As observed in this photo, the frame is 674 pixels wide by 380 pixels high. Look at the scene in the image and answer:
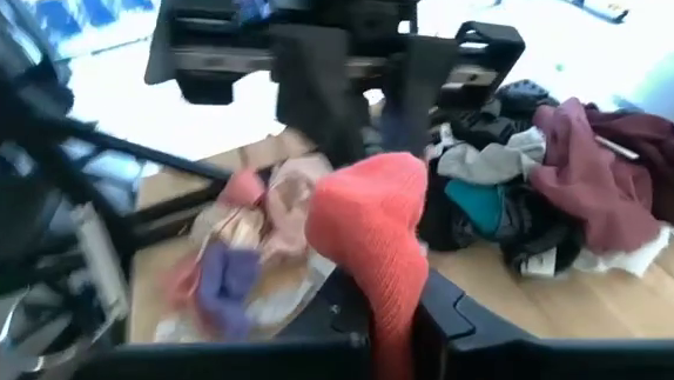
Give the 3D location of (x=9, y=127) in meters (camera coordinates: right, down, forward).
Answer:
(-0.348, -0.066, 0.416)

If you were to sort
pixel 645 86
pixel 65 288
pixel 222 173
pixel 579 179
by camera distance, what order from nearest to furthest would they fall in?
pixel 579 179
pixel 222 173
pixel 65 288
pixel 645 86

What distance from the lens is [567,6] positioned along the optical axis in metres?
2.869

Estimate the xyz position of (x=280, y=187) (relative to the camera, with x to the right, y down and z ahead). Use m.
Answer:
(-0.078, -0.003, 0.528)

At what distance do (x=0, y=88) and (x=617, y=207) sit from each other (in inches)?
25.48

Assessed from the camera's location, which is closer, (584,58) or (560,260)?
(560,260)

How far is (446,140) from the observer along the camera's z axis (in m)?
0.558

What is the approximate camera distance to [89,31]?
9.734 feet

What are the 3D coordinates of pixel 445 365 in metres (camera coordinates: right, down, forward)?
(0.017, 0.027, 0.058)

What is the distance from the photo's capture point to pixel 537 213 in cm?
44.4

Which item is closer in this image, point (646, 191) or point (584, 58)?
point (646, 191)

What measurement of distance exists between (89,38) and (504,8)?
3285 mm

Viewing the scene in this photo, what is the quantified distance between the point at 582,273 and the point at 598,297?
0.032 metres

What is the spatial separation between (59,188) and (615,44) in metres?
3.062

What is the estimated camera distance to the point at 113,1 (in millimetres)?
2861

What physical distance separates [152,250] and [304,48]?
0.510 meters

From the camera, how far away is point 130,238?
0.560 m

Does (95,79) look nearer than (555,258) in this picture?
No

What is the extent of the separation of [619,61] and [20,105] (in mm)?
2883

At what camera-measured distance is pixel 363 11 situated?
18.5 centimetres

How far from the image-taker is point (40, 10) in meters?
2.774

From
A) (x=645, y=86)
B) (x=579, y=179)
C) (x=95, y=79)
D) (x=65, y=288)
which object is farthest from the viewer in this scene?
(x=95, y=79)

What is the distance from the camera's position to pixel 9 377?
1274 millimetres
